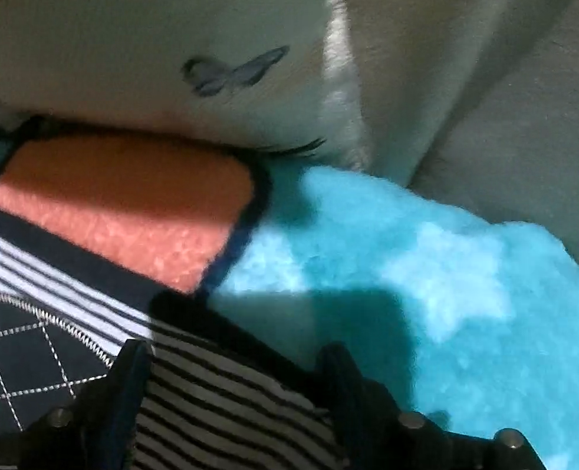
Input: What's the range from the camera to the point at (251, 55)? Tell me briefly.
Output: Close to 9.2 centimetres.
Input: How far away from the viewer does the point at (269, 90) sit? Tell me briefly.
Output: Roughly 10.9 centimetres.
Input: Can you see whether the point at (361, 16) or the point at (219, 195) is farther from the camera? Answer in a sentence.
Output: The point at (219, 195) is further.
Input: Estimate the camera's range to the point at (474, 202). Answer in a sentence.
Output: That's 15.9 centimetres.
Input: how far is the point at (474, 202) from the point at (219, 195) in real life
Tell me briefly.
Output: About 11.9 centimetres, straight-line.
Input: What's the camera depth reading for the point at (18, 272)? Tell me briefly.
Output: 11.6 centimetres, roughly.
